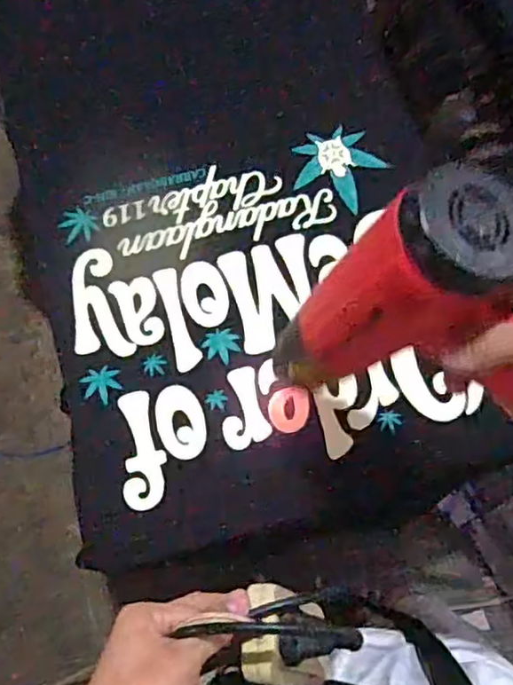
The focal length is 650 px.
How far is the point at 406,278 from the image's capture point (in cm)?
33.3

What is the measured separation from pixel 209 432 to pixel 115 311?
144mm

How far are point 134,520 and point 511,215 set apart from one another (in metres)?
0.381

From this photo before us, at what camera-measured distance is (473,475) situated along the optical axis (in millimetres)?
576

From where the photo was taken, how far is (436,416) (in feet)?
1.898

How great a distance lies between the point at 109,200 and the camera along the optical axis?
0.635 m

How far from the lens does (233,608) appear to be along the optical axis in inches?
15.64

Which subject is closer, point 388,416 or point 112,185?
point 388,416

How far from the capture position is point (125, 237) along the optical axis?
62.2 cm

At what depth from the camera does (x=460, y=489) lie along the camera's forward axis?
0.577 metres

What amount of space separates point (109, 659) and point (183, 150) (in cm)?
47.8

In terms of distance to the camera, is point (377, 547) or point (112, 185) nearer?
point (377, 547)

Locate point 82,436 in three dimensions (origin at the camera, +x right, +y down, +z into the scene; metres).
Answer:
(-0.153, 0.083, 0.560)

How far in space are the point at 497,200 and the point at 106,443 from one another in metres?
0.375

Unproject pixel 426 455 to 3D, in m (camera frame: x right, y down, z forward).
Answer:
(0.149, 0.100, 0.578)

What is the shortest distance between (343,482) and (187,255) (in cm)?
25.4

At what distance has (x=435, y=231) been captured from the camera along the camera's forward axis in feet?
1.043

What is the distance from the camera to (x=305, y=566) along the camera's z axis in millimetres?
551

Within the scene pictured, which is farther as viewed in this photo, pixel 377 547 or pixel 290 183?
pixel 290 183

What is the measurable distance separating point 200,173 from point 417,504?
1.233ft

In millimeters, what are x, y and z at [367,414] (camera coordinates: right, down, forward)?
(98, 64, 581)
